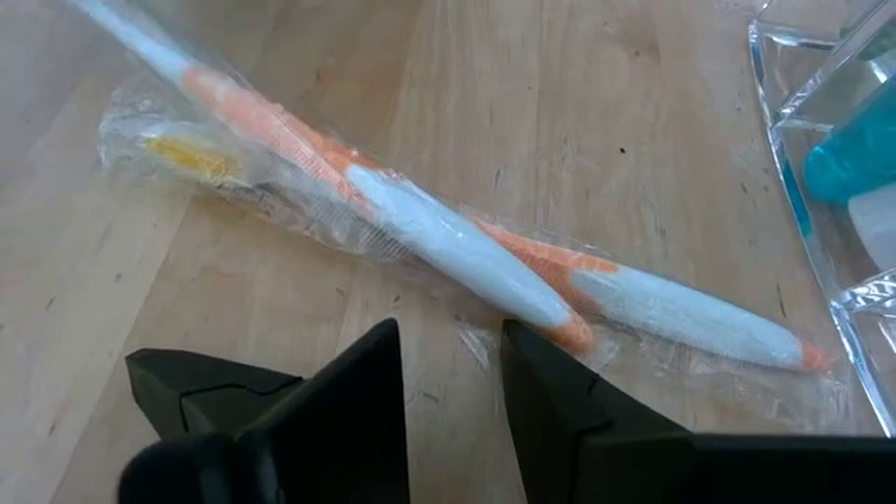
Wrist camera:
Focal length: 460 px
The overall length of the toothbrush at (605, 287) works out to 7.9 centimetres.
A gripper closing on the toothbrush at (605, 287) needs an opening of about 1.3 centimetres.
